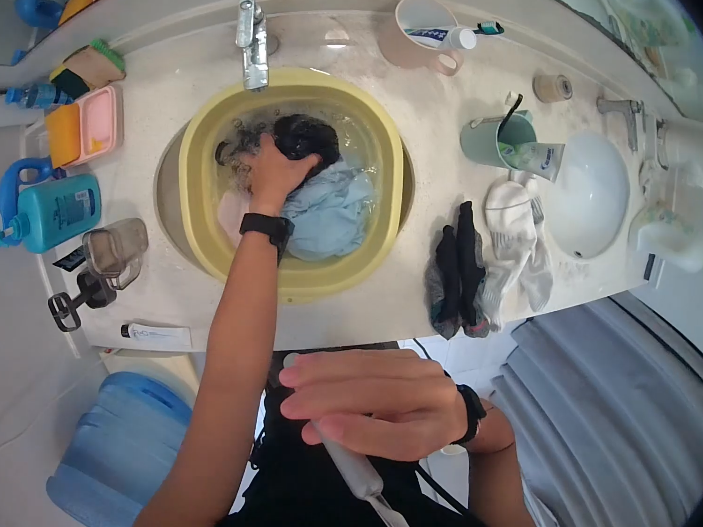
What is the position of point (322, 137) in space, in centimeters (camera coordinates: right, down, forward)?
(-4.4, -20.0, 42.2)

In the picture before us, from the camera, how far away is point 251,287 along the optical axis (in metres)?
0.310

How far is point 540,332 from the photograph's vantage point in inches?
52.43

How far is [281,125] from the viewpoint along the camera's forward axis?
408 millimetres

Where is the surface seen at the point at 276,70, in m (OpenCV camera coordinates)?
(-0.101, -0.279, 0.336)

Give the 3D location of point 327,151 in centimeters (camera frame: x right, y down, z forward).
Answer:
(-3.7, -18.0, 43.5)

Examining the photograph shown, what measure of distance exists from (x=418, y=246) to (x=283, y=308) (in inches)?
9.78

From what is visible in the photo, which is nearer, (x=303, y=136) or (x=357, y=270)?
(x=303, y=136)

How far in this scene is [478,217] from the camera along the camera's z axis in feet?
1.534

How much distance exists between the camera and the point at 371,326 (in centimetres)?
51.5

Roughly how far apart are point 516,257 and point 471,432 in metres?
0.321

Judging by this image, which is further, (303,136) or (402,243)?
(402,243)

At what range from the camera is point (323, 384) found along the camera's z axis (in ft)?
0.459

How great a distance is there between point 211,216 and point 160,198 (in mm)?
104

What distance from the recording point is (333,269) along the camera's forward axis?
1.597 ft

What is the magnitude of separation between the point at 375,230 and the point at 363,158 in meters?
0.122

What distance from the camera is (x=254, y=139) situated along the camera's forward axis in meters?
0.411

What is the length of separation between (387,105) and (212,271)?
14.85 inches

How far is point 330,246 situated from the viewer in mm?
465

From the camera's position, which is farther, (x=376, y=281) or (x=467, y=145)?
(x=376, y=281)

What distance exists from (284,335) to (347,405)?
383mm
